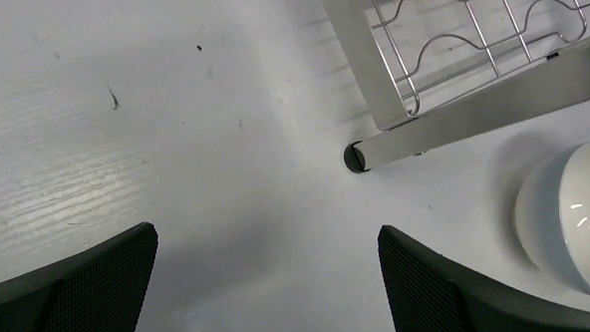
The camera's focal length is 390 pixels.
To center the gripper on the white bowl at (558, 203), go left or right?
Right.
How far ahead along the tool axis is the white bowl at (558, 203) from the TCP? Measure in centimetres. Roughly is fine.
8 cm.
